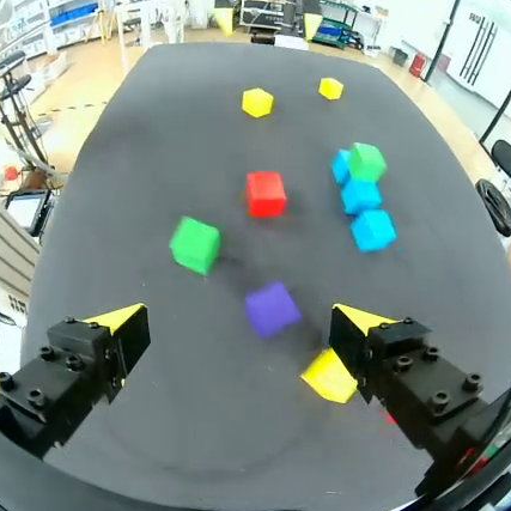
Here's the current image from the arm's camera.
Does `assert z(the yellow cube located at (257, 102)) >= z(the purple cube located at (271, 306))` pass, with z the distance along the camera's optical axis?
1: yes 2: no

1

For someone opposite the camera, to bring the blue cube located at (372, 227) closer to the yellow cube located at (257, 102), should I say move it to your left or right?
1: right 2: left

1

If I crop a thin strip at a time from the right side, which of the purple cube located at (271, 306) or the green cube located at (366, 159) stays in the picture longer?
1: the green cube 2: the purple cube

2

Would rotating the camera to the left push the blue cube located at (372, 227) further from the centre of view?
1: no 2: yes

2

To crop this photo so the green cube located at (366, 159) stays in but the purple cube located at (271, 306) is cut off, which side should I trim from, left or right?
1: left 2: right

1

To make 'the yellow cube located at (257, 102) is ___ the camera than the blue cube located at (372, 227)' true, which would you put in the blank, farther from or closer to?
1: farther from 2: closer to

1

